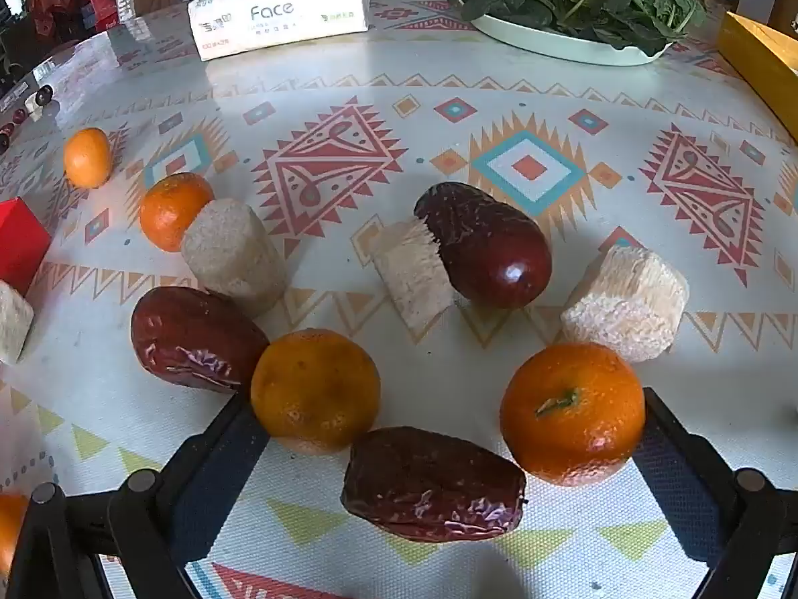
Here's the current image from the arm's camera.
Operator: Hey, quick question: would the smooth date at <495, 256> be narrow enough for the gripper if the fingers open to 1.6 cm? True or false?
Robot: false
Operator: In the image, to move the mandarin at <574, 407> to the smooth date at <495, 256>, is the direction down or up?
Robot: up
Operator: The wrinkled date at <424, 486> stays put; if you carried the mandarin there, would you move it right or left across the image?
Robot: left
Operator: For the wrinkled date at <424, 486> to reach the location of the smooth date at <495, 256>, what distances along the camera's left/right, up/down and forward/back are needed?
Robot: 1.8 cm to the right; 5.0 cm up; 3.3 cm forward
